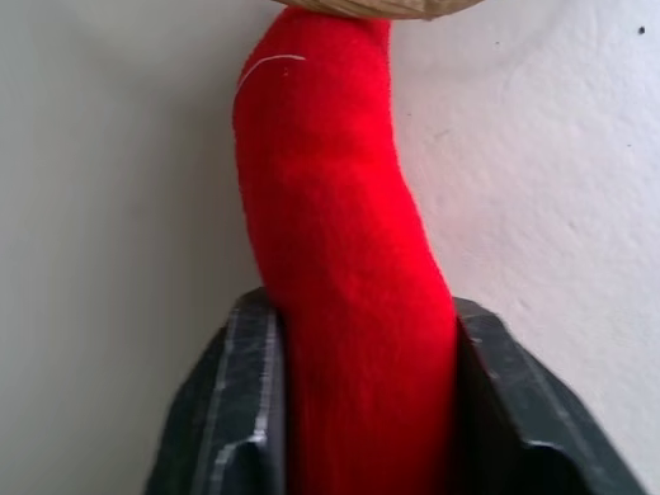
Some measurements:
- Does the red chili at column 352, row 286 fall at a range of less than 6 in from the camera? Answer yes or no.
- yes
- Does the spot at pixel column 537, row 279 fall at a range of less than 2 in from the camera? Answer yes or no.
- no
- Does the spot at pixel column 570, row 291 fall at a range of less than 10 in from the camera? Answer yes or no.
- yes
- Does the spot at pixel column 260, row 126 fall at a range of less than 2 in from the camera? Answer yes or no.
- no
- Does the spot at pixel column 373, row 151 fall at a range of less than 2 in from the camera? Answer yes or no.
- no
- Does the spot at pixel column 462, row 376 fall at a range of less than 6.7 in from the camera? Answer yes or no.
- yes
